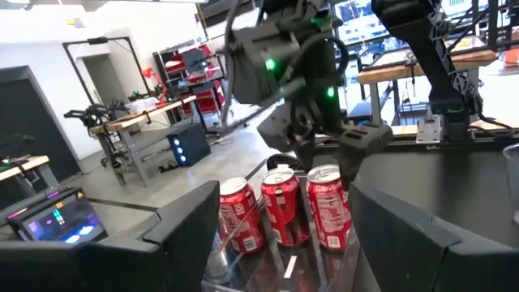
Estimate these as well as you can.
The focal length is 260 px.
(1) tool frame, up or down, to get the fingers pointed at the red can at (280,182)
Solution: Down
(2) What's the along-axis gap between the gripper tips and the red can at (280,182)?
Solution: Roughly 272 millimeters
